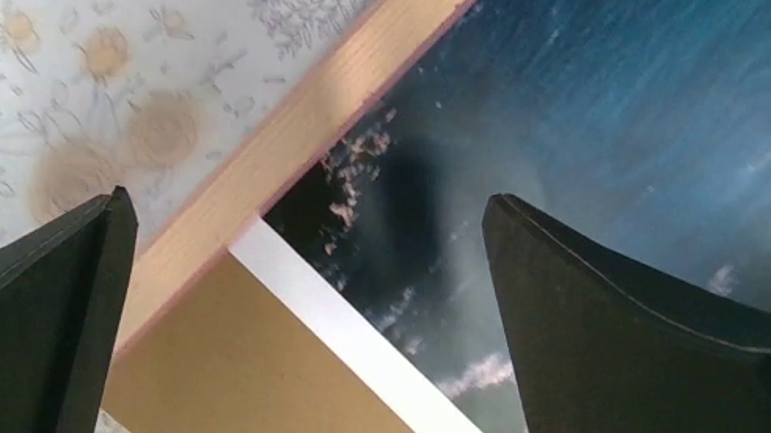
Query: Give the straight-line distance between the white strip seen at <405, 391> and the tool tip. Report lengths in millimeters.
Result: 126 mm
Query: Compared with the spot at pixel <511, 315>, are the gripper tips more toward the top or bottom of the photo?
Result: top
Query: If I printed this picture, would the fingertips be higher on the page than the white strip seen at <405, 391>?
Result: yes
